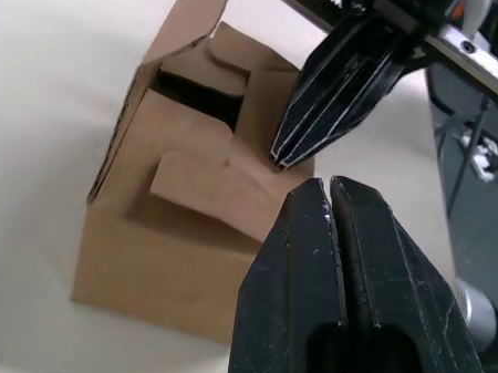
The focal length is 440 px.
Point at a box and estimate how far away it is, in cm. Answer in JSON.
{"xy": [187, 196], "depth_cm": 11.9}
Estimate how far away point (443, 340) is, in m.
0.057
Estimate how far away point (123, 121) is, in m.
0.128
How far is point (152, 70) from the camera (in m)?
0.129
